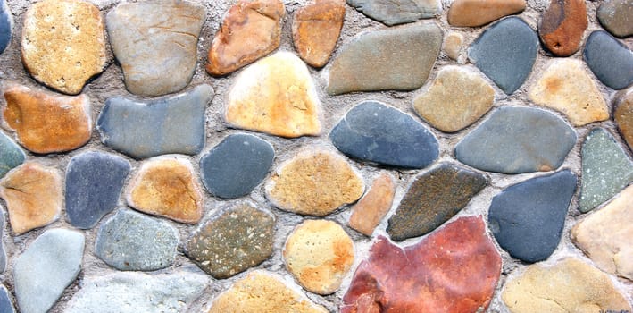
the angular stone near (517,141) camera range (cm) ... 167
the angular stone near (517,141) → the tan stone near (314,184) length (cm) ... 37
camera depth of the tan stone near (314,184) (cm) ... 165
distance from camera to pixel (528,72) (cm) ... 167
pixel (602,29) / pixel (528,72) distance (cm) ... 15
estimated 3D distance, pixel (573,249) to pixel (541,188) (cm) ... 13
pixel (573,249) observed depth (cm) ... 171
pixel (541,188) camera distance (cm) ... 169
